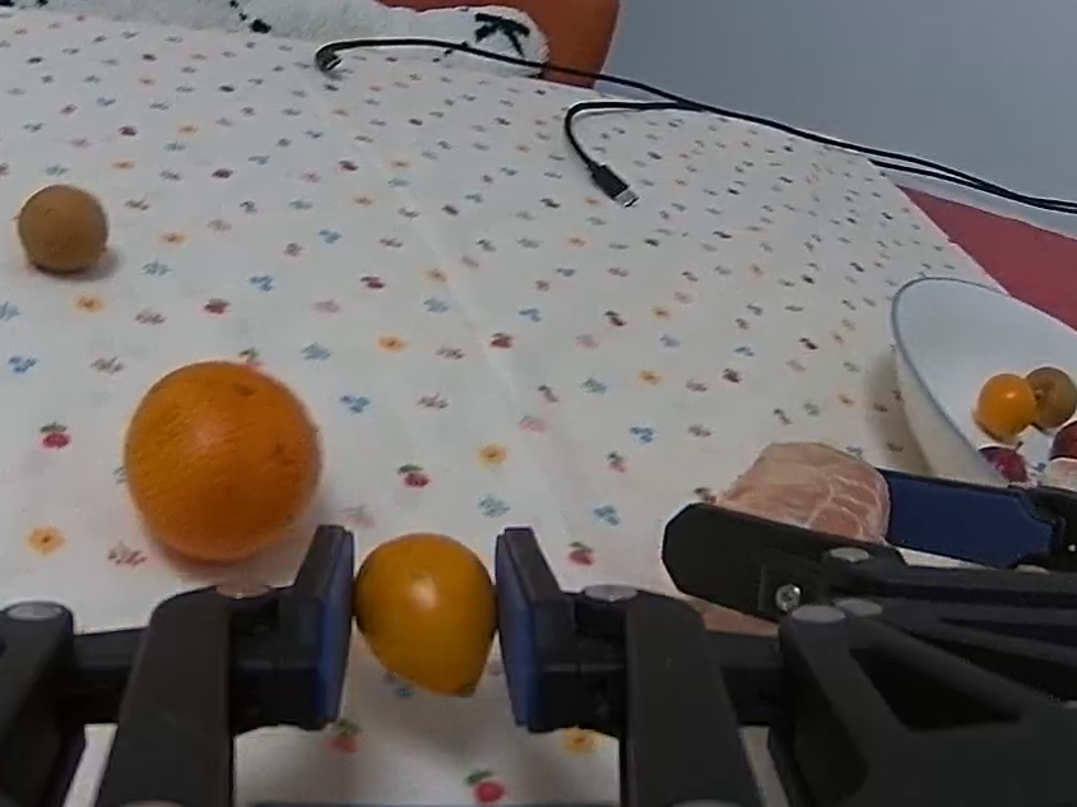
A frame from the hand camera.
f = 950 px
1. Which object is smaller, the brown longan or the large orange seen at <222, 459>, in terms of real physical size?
The brown longan
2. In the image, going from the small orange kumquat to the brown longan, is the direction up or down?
Up
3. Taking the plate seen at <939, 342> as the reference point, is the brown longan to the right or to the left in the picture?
Left
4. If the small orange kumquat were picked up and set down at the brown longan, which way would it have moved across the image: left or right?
Left
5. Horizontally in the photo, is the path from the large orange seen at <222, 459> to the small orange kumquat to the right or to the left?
Right
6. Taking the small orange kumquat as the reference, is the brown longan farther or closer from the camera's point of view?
Farther
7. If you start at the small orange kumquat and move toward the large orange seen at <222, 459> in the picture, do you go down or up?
Up
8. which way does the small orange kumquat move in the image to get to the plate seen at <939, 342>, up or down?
Up
